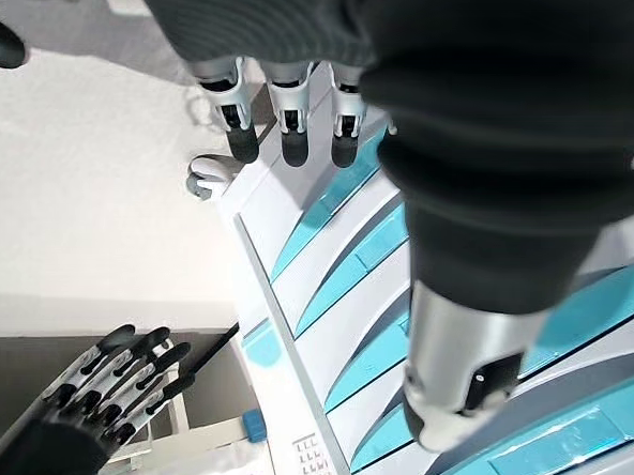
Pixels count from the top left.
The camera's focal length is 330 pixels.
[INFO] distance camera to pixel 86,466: 18 cm
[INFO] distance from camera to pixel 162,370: 22 cm
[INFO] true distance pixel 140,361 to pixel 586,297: 36 cm
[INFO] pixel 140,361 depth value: 22 cm
